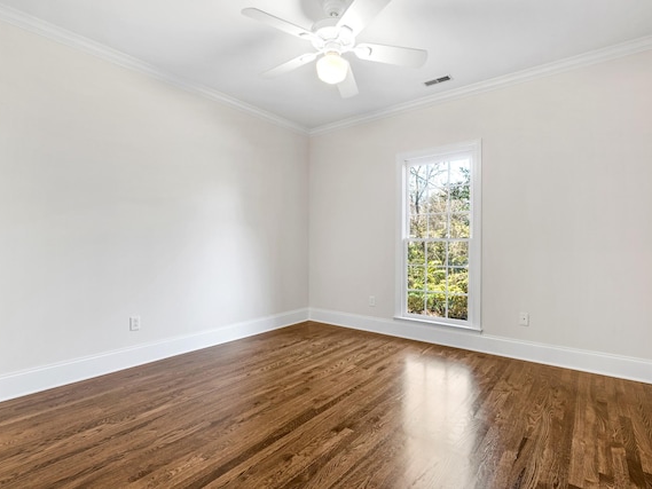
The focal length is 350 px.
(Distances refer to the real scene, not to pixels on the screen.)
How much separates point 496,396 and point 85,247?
139 inches

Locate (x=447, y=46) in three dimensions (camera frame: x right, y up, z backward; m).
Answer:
(1.06, 1.72, -3.03)

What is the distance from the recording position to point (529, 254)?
3452 mm

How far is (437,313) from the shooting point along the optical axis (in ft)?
13.5

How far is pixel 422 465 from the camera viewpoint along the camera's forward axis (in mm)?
1807

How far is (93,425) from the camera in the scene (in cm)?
223

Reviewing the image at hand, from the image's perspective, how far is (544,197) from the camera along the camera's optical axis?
11.1 feet

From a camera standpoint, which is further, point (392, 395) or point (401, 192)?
point (401, 192)

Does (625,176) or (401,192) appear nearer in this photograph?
(625,176)

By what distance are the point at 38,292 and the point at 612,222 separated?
15.7 ft

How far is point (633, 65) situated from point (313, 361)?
3.87m

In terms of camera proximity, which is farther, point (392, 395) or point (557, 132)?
point (557, 132)

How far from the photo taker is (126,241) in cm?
329

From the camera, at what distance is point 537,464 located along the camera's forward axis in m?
1.81

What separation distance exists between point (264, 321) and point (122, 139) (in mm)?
2609

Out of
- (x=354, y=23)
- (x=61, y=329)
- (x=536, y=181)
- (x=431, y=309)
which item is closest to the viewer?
(x=354, y=23)

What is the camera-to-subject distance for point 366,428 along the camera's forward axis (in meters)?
2.16

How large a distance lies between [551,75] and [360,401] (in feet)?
11.3

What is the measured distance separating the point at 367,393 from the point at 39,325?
8.53 ft

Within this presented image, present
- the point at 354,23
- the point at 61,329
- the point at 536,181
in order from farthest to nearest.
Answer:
1. the point at 536,181
2. the point at 61,329
3. the point at 354,23

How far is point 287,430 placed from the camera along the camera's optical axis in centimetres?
215

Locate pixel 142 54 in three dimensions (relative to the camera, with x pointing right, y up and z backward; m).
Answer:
(-1.68, 1.74, -3.23)

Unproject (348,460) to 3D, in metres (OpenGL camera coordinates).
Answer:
(0.12, -1.14, -1.84)
